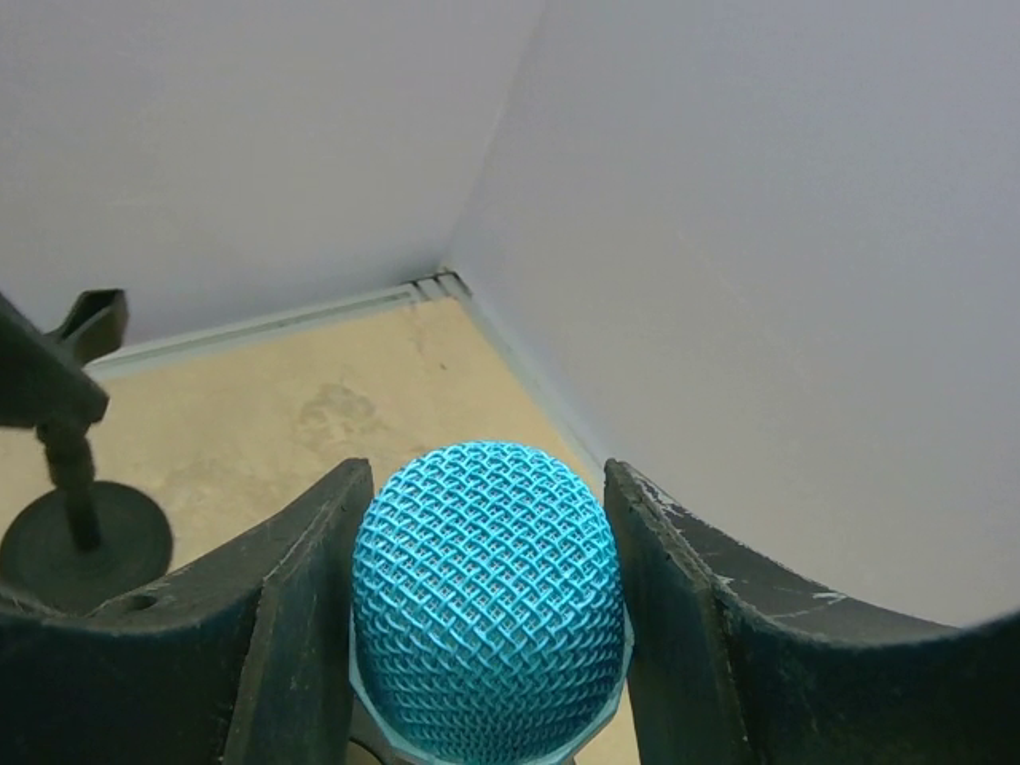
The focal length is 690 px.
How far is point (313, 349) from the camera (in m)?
0.685
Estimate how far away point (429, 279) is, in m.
0.847
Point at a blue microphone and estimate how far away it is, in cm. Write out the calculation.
Pixel: (485, 598)
Endpoints: (353, 603), (623, 603)
Apparent size = 623 - 353 = 270 px
Actual size ~ 4.2 cm
Depth = focal length * actual size / apparent size = 690 * 4.2 / 270 = 10.7 cm
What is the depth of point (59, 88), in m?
0.461
